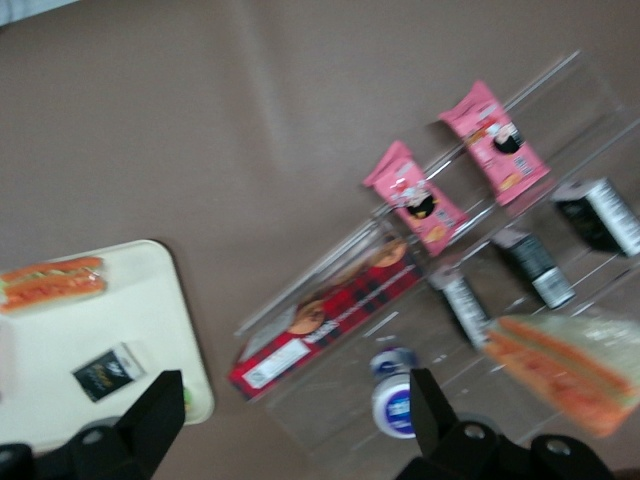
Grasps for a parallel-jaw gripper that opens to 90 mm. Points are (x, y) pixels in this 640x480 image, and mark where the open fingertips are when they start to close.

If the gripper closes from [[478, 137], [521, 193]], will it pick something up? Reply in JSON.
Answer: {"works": false, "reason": "finger_hits_object"}

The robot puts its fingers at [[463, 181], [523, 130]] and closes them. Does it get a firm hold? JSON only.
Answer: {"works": true}

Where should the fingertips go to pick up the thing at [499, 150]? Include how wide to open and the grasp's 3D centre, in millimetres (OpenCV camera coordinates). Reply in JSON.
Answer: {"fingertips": [[449, 165], [523, 130]], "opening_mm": 88, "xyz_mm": [181, -104, 428]}

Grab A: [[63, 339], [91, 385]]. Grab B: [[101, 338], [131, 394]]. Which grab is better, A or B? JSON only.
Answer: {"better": "B", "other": "finger_hits_object"}

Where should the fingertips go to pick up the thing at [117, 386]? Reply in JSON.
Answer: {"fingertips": [[97, 347], [127, 392]]}

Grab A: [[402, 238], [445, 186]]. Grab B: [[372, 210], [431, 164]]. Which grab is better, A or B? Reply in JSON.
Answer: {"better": "B", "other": "blocked"}

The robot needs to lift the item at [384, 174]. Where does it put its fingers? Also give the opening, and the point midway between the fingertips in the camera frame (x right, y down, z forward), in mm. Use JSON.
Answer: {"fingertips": [[365, 196], [440, 180]], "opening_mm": 87, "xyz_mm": [90, -60, 440]}

